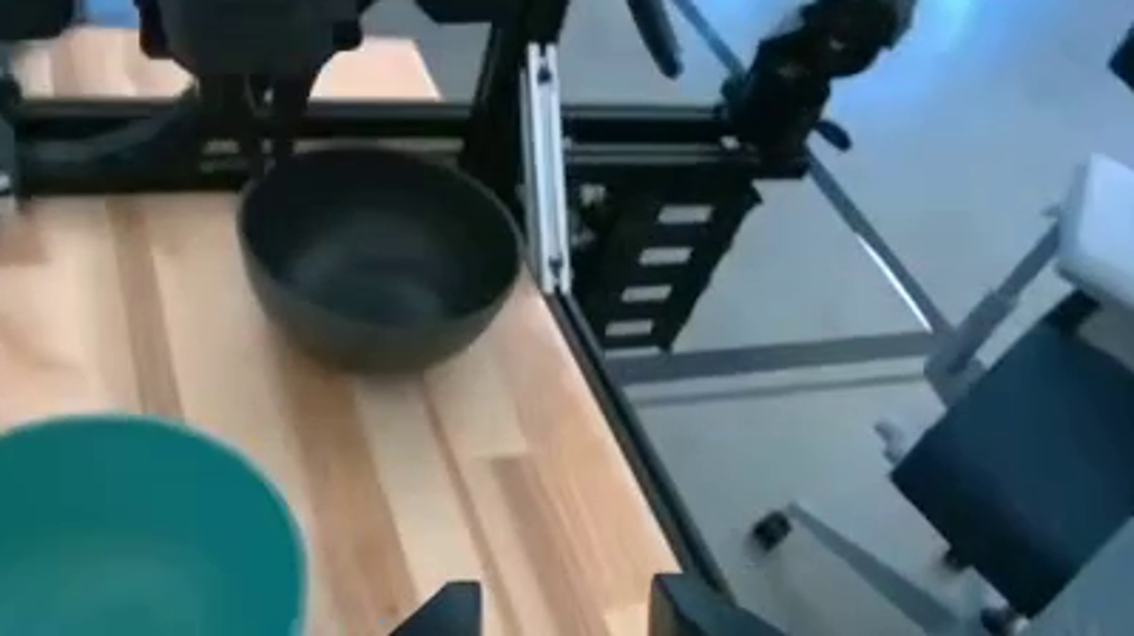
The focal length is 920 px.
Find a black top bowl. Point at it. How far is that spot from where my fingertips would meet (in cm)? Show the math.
Where the fingertips would meet: at (563, 618), depth: about 11.0 cm
Black top bowl: at (376, 234), depth: about 54.5 cm
Forward = object depth - fingertip depth = 54.5 - 11.0 = 43.5 cm
Right of the fingertips: about -7.0 cm
Down from the fingertips: about -15.1 cm
Distance = sqrt(forward^2 + right^2 + down^2) = sqrt(43.5^2 + (-7.0)^2 + (-15.1)^2) = 46.6 cm
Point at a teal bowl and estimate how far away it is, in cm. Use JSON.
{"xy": [66, 617], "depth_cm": 37.1}
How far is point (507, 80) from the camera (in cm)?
59.7
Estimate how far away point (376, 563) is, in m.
0.447
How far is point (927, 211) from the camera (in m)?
2.482
